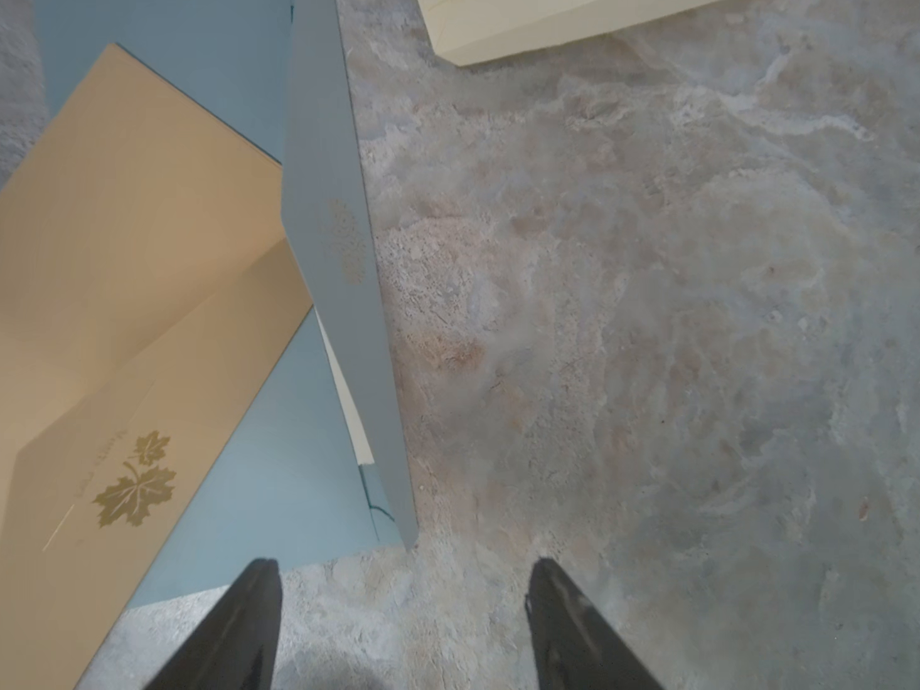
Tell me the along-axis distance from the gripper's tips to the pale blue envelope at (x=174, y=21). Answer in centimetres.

13.8 cm.

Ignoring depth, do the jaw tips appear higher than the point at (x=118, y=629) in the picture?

Yes.

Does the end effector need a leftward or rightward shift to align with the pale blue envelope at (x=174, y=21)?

Left.

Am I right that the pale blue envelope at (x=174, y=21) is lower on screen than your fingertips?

No.

